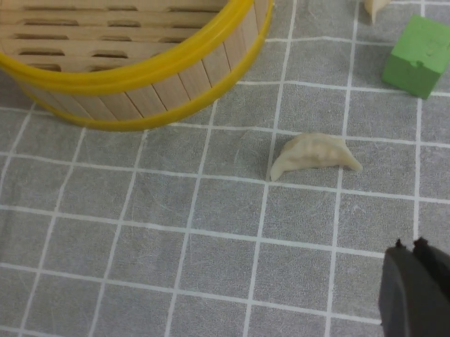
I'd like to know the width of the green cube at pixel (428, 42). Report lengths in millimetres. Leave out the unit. 34
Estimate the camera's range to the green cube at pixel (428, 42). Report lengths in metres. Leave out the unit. 0.273
